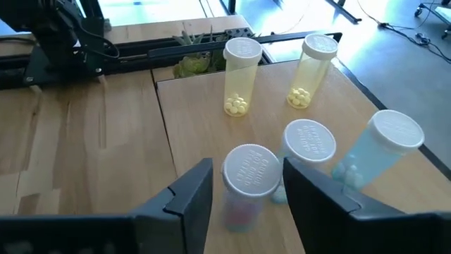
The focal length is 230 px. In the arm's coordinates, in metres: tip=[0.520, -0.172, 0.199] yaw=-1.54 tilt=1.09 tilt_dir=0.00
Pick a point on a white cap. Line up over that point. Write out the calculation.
White cap: pixel (248, 185)
Where the gripper would land: (252, 165)
Gap right in the image ≈ -0.003 m
Gap up in the image ≈ -0.013 m
Image right, in the arm's axes = (cos(yaw), sin(yaw)) = (cos(-1.54), sin(-1.54)) = (0.031, -1.000)
Image up, in the arm's axes = (-sin(yaw), cos(yaw)) = (1.000, 0.031)
Move = gap right × image right + gap up × image up = -0.003 × (0.031, -1.000) + (-0.013) × (1.000, 0.031) = (-0.013, 0.003) m
Target = tip + move = (0.520, -0.172) + (-0.013, 0.003) = (0.507, -0.169) m
Length of the move = √((-0.013)² + 0.003²) = 0.013 m
Already lined up (within 0.02 m)? 0.013 < 0.02, so yes
